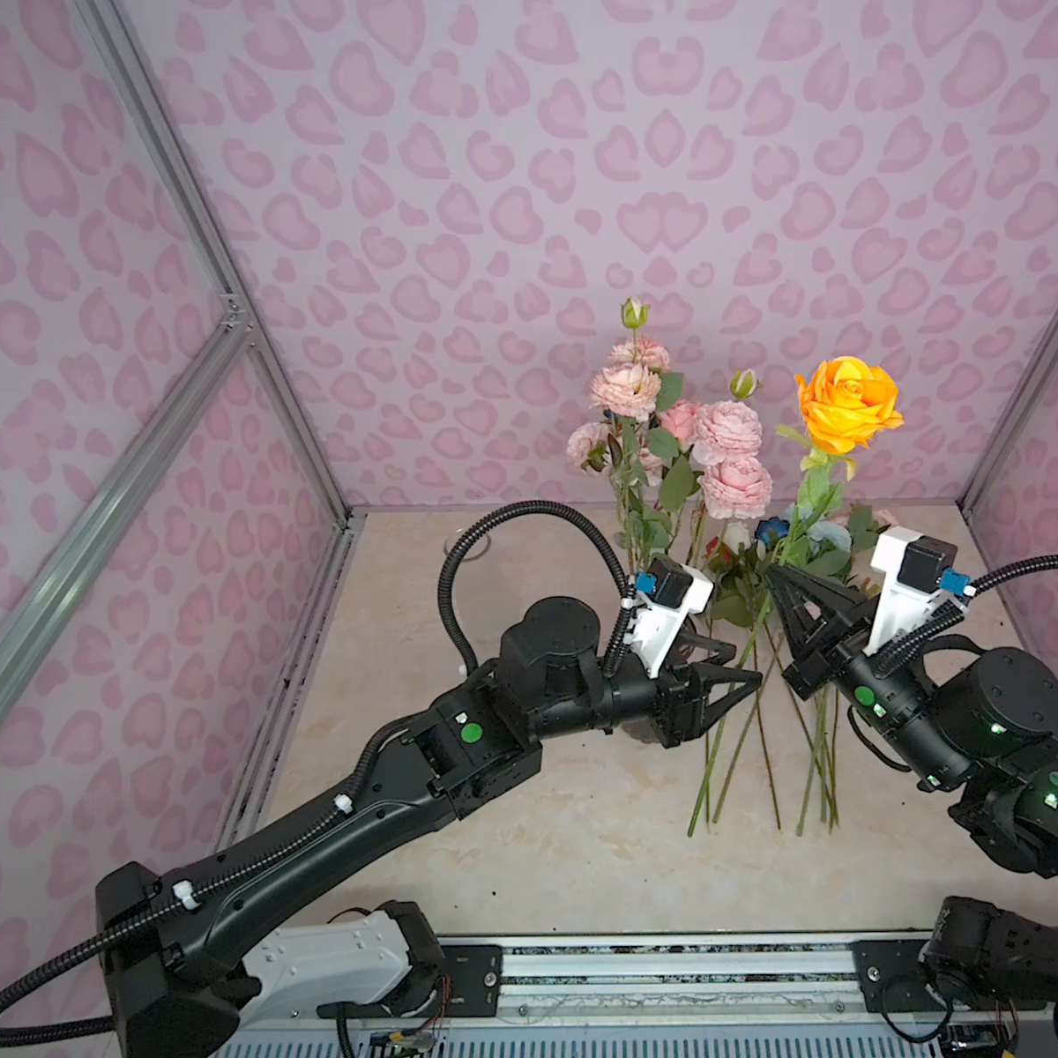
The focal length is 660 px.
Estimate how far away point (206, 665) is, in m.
0.90
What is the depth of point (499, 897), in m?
0.81
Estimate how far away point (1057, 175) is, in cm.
84.6
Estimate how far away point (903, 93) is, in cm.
78.6
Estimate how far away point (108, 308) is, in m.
0.73
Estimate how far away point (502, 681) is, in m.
0.50
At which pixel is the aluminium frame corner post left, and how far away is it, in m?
(206, 232), 0.852 m
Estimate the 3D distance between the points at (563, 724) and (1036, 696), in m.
0.33
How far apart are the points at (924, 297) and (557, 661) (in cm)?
83.8
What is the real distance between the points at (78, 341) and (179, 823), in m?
0.58
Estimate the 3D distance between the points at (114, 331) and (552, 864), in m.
0.81
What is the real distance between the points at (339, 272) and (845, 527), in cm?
87.1
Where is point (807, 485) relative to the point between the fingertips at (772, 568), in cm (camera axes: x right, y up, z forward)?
1.3, 6.4, -5.7
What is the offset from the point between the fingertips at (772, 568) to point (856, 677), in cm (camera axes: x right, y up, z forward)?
4.9, -8.2, -6.2
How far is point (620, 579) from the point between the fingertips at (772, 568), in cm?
13.5
